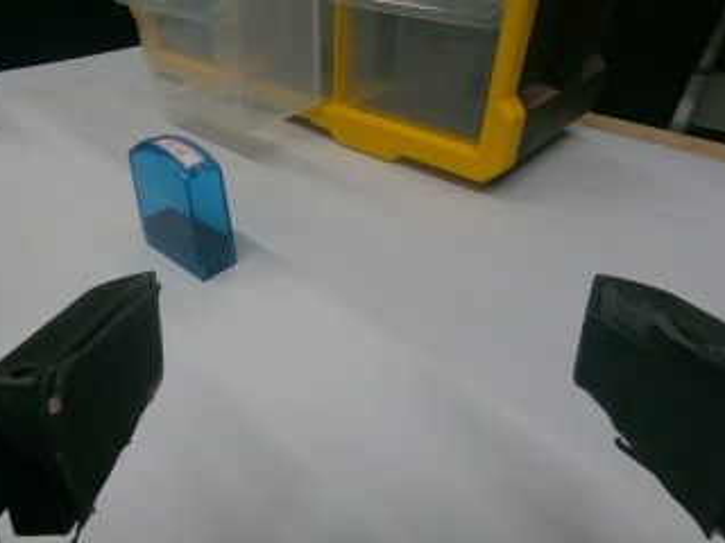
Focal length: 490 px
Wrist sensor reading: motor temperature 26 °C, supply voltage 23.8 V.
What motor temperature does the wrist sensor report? The wrist sensor reports a motor temperature of 26 °C.
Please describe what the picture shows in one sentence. Two dark gripper jaws are held apart above a white surface on which stand a small translucent blue object and a yellow-framed unit with clear drawers.
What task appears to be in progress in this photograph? The gripper, with its jaws apart, appears to be preparing to pick up an object and possibly place it in a drawer.
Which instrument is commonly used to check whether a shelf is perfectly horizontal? A spirit level
Compare the depth of the blue box at (182, 207) and the organiser at (429, 69); which is closer to the camera? Format: JSON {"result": "blue box"}
Distance from camera to point (261, 453): does it exceed 220 millimeters? Format: JSON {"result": false}
Give me the direct distance from point (592, 66) to the organiser at (429, 69). In millimetres, please. Format: JSON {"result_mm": 137}
Compared to point (50, 410), how much farther from the lens is point (490, 161) in millimetres? Format: JSON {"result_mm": 233}
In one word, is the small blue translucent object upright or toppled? Upright
